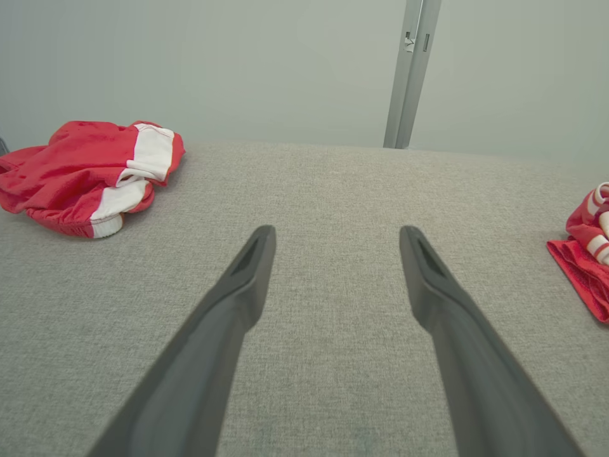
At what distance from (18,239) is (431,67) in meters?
0.761

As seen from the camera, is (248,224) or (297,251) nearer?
(297,251)

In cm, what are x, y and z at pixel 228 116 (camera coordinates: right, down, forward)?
(-18.0, -26.9, 74.3)

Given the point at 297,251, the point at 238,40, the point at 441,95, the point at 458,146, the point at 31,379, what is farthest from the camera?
the point at 458,146

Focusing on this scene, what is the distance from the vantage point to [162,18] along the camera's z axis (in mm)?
629

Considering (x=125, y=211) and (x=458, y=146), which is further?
(x=458, y=146)

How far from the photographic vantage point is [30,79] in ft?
2.317

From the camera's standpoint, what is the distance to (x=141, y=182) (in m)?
0.301

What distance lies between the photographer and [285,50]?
0.652 m

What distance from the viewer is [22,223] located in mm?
293

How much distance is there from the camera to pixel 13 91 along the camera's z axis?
72.5 centimetres

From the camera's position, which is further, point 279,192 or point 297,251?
point 279,192

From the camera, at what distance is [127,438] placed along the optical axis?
53 mm

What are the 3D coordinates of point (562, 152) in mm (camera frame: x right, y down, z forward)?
(695, -204, 762)

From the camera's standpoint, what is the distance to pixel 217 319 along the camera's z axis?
72 mm

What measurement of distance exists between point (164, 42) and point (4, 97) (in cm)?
42.9

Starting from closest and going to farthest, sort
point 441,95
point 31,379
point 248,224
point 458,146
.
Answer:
point 31,379 → point 248,224 → point 441,95 → point 458,146

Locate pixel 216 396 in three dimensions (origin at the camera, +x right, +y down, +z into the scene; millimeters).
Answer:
(-19, 35, 67)

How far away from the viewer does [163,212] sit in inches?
11.78

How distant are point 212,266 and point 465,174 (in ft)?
1.058

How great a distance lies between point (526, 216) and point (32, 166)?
1.616ft

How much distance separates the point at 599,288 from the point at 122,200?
39.7 centimetres

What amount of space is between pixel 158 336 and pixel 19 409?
0.076 metres
